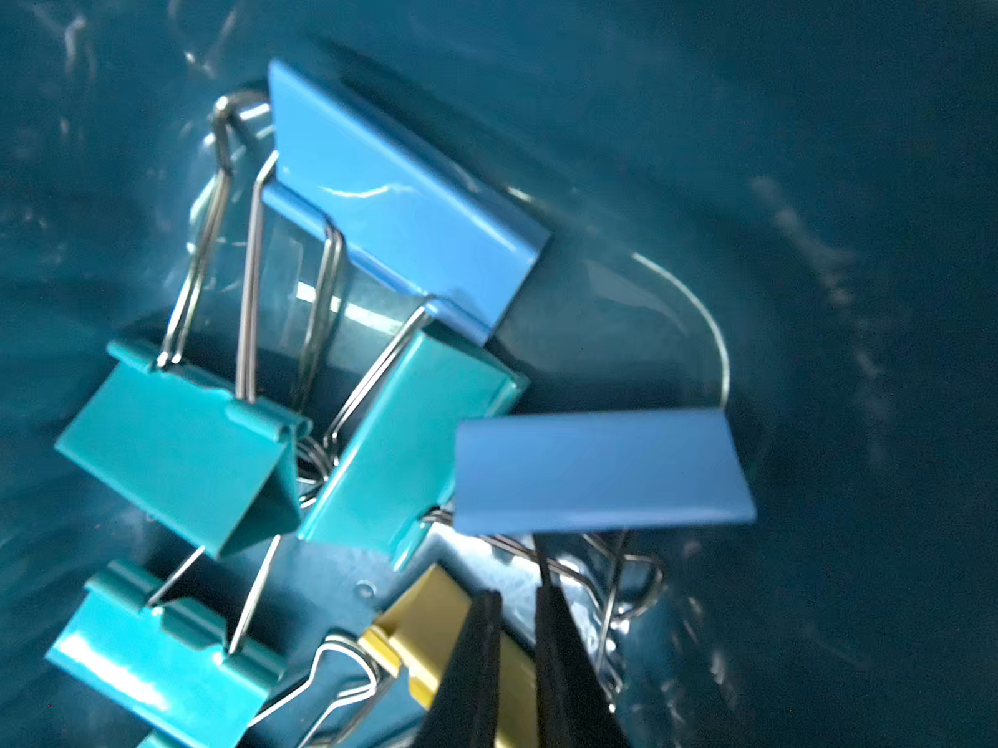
If the photo were read like a map with north at the top, which of the yellow clip @ (410, 637) or the teal binder clip @ (177, 437) would be further north?
A: the yellow clip
B: the teal binder clip
B

Going by the picture, should the teal binder clip @ (177, 437) be shifted right or left to make it more off-centre?
A: right
B: left
B

If the arm picks up objects in order from the right of the image to the left, which does it grab first, the yellow clip @ (410, 637) or the teal binder clip @ (177, 437)?
A: the teal binder clip
B: the yellow clip
B

